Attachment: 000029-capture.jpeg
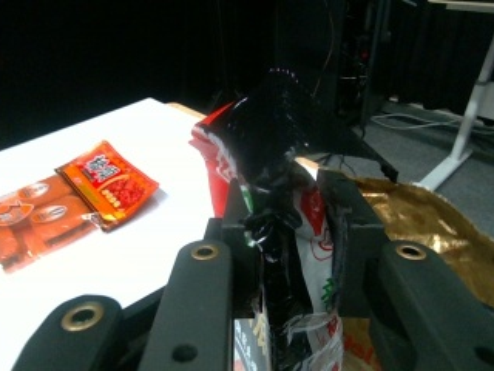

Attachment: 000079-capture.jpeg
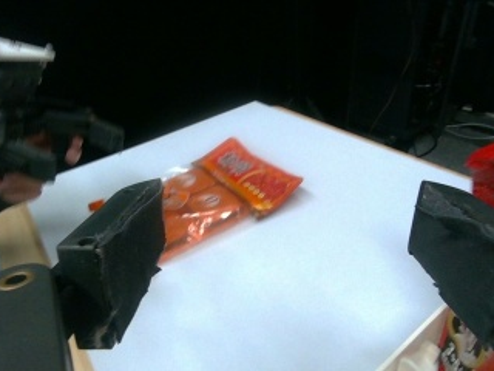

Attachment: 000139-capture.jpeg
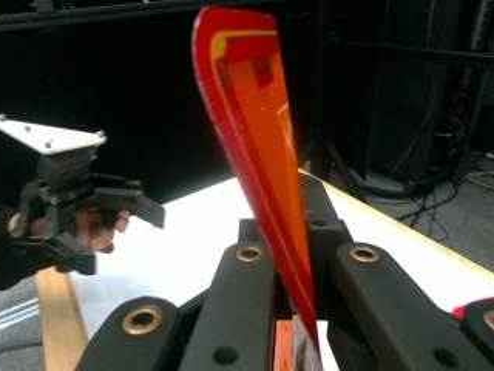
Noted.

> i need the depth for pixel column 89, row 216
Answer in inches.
about 15 inches
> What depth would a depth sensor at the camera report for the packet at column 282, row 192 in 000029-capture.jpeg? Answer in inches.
about 3 inches
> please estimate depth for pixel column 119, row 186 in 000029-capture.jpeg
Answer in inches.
about 18 inches
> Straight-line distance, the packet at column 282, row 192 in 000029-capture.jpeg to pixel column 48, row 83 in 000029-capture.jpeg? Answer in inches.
about 52 inches
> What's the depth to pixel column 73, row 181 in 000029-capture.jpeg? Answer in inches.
about 19 inches
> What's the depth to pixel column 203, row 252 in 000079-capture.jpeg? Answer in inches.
about 16 inches
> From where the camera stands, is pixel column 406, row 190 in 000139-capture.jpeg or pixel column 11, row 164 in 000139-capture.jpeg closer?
pixel column 11, row 164 in 000139-capture.jpeg
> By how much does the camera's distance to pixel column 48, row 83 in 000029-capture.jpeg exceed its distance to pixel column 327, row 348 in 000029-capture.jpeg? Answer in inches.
about 42 inches
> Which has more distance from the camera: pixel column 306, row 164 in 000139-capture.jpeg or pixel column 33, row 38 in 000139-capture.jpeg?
pixel column 306, row 164 in 000139-capture.jpeg
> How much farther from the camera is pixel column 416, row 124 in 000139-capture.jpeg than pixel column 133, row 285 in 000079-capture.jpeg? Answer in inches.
56 inches
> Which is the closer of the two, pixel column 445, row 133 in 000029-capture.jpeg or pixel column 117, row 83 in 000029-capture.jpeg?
pixel column 117, row 83 in 000029-capture.jpeg
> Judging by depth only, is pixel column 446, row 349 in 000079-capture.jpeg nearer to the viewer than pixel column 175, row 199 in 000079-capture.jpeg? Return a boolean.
true
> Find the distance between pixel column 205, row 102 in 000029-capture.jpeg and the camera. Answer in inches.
about 68 inches
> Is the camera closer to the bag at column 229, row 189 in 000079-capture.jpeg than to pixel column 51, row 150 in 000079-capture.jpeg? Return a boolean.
false
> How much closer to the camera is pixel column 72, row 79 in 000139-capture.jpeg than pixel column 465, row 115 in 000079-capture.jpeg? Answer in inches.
35 inches
